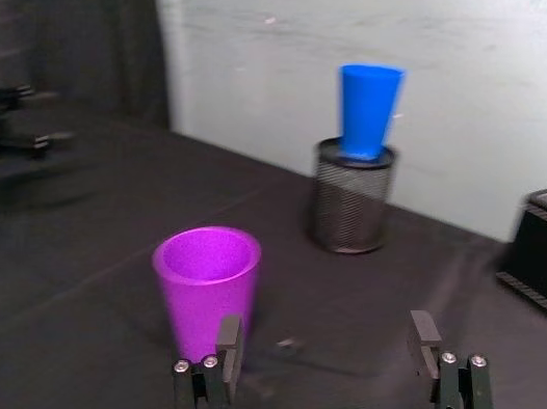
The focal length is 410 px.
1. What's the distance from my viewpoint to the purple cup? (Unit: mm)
239mm.
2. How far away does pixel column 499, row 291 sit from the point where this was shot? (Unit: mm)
369mm.
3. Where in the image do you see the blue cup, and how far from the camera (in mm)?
column 368, row 111, 378mm
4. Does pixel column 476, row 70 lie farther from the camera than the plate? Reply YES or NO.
No plate visible.
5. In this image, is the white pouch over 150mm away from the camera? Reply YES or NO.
White pouch not found.
